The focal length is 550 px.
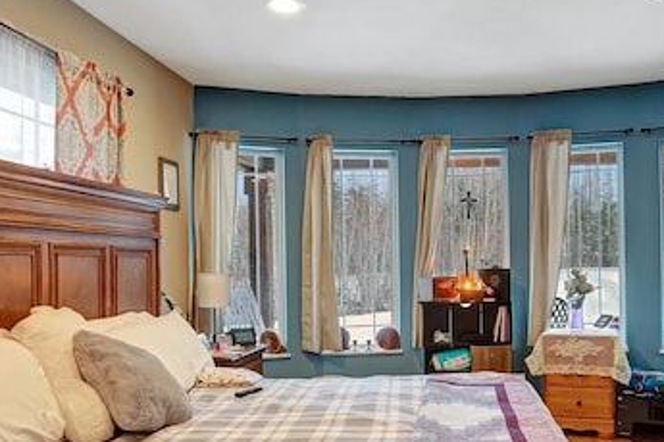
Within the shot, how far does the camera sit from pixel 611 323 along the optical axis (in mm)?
3945

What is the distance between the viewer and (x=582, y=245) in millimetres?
4151

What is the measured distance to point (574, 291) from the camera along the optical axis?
4.01 m

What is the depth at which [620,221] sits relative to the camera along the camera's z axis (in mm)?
4038

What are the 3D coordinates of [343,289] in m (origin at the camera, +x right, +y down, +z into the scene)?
(0.12, 0.56, 4.46)

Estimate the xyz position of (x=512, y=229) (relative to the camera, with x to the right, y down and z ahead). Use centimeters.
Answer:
(147, 7, 427)

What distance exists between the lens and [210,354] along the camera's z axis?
10.3ft

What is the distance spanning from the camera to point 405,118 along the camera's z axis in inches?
176

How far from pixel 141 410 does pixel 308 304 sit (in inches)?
94.4

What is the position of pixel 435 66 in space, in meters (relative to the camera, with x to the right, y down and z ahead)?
(0.72, -1.03, 3.73)

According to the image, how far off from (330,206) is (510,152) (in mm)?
1507

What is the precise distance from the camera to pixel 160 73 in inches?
156

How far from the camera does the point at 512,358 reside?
4155 millimetres

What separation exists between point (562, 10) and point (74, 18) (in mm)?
2520

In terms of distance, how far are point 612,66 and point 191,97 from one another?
3.04 meters

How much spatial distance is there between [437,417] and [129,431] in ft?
3.54

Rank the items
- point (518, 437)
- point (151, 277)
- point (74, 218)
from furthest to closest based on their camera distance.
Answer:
1. point (151, 277)
2. point (74, 218)
3. point (518, 437)

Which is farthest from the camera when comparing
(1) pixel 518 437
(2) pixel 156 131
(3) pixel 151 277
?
(2) pixel 156 131

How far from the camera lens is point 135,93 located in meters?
3.66

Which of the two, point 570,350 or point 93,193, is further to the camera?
point 570,350

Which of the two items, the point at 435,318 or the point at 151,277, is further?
the point at 435,318

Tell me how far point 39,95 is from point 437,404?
2.34 meters
